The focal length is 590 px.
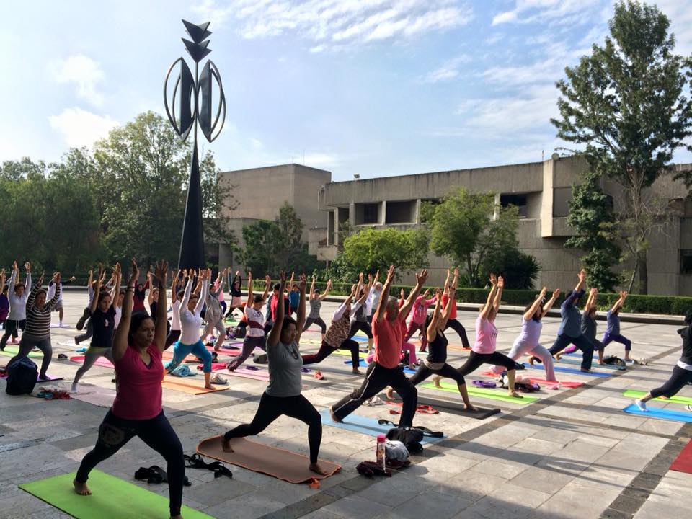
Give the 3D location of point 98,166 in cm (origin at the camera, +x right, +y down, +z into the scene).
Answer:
(-2344, -884, 5569)

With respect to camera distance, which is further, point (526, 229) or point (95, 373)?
point (526, 229)

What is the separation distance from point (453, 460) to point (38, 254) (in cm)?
4777

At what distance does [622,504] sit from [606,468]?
39.8 inches

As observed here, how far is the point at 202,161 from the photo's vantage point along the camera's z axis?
5509cm

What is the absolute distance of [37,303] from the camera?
9.23m

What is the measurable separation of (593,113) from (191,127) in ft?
75.4

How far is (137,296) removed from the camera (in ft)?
40.4

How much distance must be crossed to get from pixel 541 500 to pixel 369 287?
6.76m

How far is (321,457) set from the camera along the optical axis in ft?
21.1

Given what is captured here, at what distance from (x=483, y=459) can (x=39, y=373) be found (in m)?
8.00

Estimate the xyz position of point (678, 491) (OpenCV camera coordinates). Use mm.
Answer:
(3177, 2213, 5617)

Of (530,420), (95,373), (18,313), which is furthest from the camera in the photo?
(18,313)

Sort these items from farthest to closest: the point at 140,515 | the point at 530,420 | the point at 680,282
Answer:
the point at 680,282, the point at 530,420, the point at 140,515

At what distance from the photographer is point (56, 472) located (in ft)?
18.9

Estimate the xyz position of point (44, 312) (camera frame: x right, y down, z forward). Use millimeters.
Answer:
(-4816, 846, 9391)

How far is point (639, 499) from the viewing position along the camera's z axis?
5426 mm

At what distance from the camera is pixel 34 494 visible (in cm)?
516

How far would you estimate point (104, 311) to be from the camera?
8969 millimetres

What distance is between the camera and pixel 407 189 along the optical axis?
149 ft

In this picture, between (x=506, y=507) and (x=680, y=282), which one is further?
(x=680, y=282)

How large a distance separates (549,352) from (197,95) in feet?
73.8

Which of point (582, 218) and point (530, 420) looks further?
point (582, 218)
